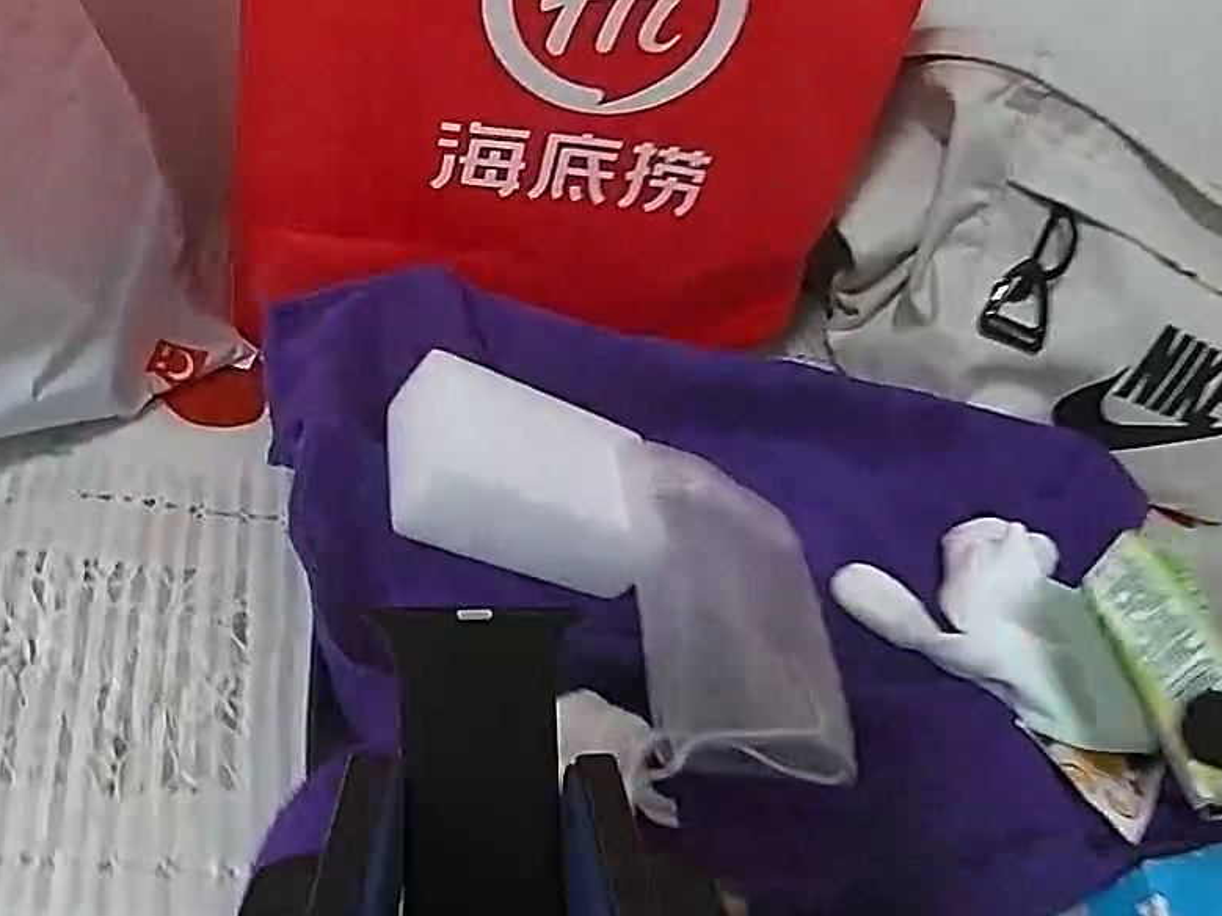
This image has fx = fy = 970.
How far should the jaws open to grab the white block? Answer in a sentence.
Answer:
The white block has a width of 53mm.
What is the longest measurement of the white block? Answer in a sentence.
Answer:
The overall length of the white block works out to 82mm.
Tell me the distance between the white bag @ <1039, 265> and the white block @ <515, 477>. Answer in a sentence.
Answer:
In the real scene, the white bag @ <1039, 265> and the white block @ <515, 477> are separated by 256mm, point to point.
